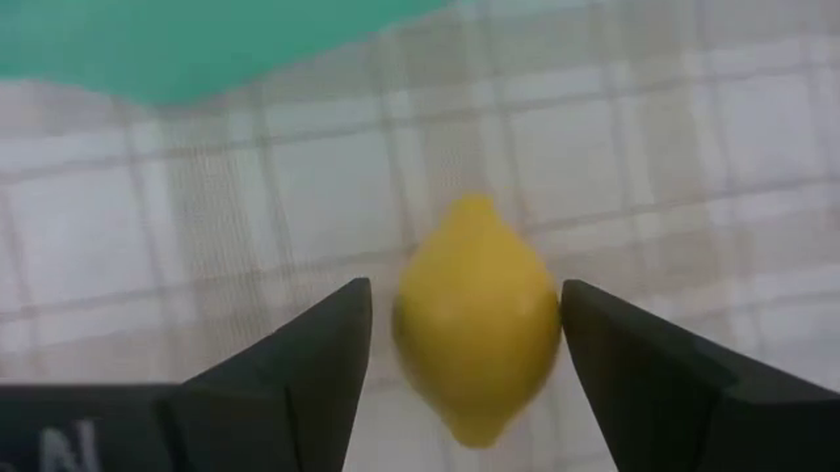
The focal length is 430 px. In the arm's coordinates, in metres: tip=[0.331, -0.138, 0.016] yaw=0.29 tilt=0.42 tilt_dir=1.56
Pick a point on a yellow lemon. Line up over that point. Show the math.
Yellow lemon: pixel (477, 314)
Going straight down, the gripper lands at: (459, 303)
Offset right in the picture ≈ -0.002 m
Offset up in the picture ≈ 0.001 m
Picture right, in the arm's axes = (cos(yaw), sin(yaw)) = (cos(0.29), sin(0.29)) = (0.958, 0.286)
Picture up, in the arm's axes = (-sin(yaw), cos(yaw)) = (-0.286, 0.958)
Move = offset right · picture right + offset up · picture up = -0.002 · (0.958, 0.286) + 0.001 · (-0.286, 0.958) = (-0.002, 0.000) m
Goal = tip + move = (0.331, -0.138) + (-0.002, 0.000) = (0.329, -0.138) m
Distance to move = √((-0.002)² + 0.000²) = 0.002 m
Lined up before the move (within 0.02 m)? 0.002 < 0.02, so yes
